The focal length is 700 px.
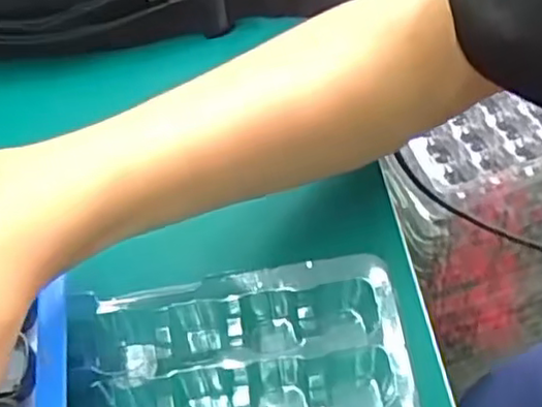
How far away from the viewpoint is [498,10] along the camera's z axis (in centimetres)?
28.3

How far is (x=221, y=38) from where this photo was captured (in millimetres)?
445

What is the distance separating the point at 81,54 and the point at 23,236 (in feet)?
0.801

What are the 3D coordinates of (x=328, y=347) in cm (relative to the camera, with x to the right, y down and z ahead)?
(2.4, 6.0, 28.5)

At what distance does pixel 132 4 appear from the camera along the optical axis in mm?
425

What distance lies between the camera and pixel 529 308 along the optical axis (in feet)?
2.457

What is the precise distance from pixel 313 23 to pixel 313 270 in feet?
0.361

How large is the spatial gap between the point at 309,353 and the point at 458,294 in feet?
1.370

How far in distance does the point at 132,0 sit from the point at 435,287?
0.376 meters

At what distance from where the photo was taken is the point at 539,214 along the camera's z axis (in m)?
0.593

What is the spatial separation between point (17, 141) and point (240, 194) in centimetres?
22.5

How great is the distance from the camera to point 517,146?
563 mm

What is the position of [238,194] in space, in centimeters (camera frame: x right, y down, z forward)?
(-1.3, -0.3, 27.9)

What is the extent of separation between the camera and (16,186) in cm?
22.5

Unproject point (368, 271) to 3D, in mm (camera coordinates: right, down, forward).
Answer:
(42, 29, 300)

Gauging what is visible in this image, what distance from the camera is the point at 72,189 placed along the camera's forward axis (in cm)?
22.5

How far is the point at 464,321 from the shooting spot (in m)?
0.722

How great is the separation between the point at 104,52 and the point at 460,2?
0.228 metres
